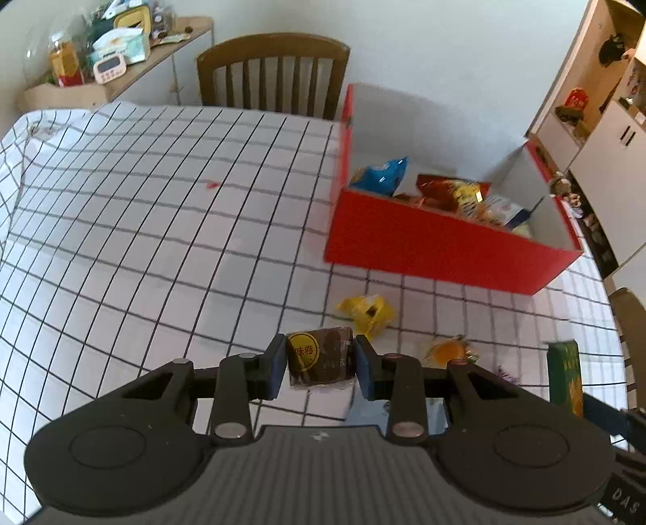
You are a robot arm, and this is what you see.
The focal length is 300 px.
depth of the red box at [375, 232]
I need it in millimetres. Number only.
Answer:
260
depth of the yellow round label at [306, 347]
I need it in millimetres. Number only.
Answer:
136
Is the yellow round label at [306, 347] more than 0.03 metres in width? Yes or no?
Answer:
No.
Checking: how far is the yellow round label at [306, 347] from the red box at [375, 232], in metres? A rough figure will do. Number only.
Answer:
0.15
